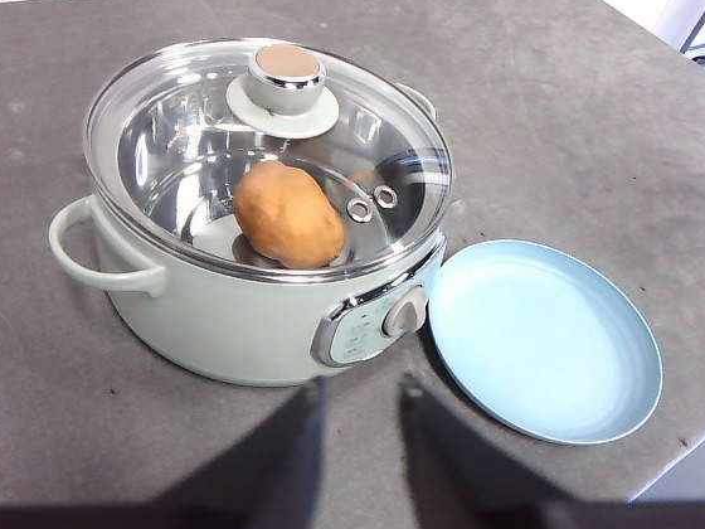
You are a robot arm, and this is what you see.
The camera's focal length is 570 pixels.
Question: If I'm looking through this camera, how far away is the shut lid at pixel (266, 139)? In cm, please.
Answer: 36.1 cm

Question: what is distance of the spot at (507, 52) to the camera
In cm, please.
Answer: 83.6 cm

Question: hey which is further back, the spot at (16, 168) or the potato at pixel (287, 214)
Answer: The spot at (16, 168)

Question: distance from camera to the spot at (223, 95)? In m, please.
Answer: 0.432 m

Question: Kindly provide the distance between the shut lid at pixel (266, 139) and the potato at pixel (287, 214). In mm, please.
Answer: 55 mm

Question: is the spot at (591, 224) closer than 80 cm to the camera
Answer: Yes

